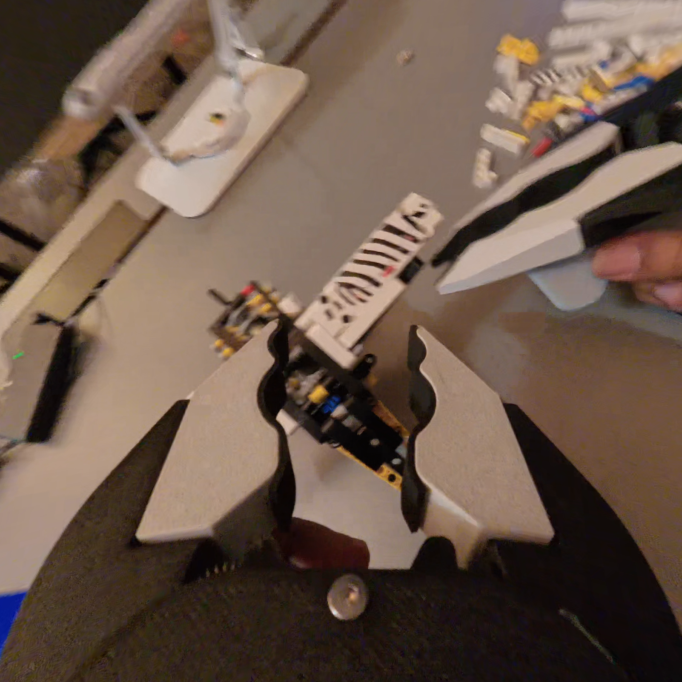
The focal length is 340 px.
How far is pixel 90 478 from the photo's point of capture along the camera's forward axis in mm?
339

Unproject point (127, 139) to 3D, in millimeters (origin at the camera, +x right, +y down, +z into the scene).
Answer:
(-1160, -1082, 2009)

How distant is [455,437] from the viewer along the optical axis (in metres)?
0.079

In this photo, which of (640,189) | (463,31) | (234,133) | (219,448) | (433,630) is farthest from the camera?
(234,133)

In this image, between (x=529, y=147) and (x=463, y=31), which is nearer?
(x=529, y=147)

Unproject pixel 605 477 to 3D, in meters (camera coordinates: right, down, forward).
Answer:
(0.153, 0.081, 0.187)

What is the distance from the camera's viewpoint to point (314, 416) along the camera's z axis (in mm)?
184

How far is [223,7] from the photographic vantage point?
37.8 cm

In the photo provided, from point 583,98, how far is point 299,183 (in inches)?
10.12

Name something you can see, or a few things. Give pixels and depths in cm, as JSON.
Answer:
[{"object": "zebra-striped model", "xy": [370, 282], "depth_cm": 19.2}, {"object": "white stand", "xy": [220, 144], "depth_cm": 44.5}]

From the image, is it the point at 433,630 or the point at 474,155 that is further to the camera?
the point at 474,155

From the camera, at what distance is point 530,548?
0.057 meters

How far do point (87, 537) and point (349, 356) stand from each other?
13.7cm

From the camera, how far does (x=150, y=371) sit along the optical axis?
0.360m

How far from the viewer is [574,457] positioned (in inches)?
7.74

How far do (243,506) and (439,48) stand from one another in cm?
46.5

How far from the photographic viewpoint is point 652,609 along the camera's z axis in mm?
48

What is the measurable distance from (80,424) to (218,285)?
0.209 metres
